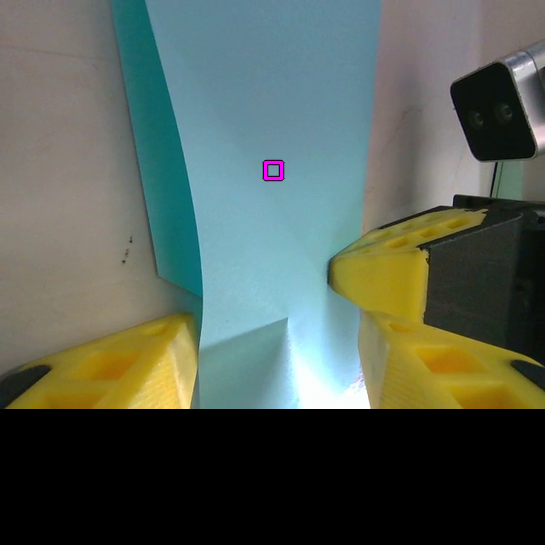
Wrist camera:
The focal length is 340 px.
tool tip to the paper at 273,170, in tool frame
Left: 0 centimetres, up: 3 centimetres, forward: 3 centimetres.

